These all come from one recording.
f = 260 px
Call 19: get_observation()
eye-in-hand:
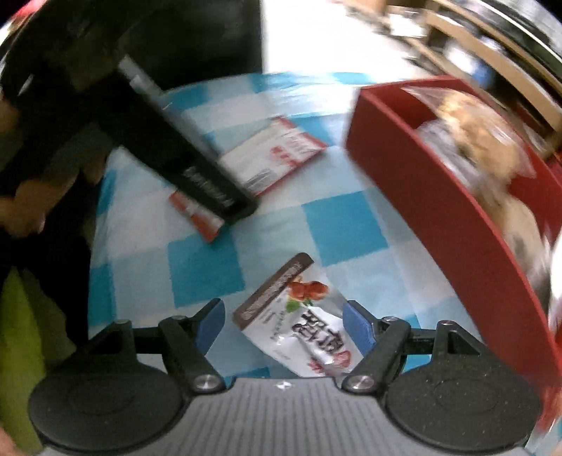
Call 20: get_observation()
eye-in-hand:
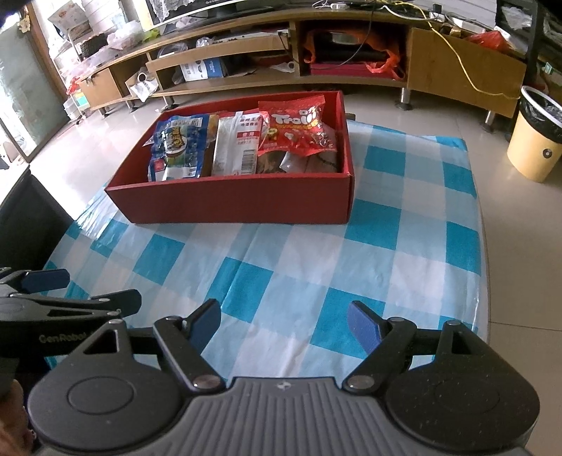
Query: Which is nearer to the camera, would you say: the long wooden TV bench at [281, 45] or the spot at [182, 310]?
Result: It looks like the spot at [182, 310] is nearer.
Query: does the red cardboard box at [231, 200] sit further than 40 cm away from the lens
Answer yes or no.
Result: No.
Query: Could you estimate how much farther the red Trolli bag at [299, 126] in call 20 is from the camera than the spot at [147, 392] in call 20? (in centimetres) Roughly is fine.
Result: The red Trolli bag at [299, 126] in call 20 sits 21 cm further back.
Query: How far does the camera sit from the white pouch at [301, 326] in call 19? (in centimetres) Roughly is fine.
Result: It's about 16 cm away.
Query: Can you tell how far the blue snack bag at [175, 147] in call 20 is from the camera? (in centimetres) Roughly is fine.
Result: 27 cm from the camera.
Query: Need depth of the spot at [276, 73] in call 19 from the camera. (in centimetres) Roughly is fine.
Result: 29 cm, roughly.
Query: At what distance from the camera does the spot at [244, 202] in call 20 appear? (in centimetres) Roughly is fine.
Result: I'd say 26 cm.
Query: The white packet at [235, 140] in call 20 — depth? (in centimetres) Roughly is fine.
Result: That's 29 cm.
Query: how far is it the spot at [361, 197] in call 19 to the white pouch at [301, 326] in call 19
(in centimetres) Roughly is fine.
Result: They're about 12 cm apart.
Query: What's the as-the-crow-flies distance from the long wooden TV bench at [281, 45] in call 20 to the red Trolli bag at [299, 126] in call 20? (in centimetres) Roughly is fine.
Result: About 72 cm, straight-line.
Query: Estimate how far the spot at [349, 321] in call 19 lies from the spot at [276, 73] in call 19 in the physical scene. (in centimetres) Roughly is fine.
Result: Roughly 32 cm in a straight line.
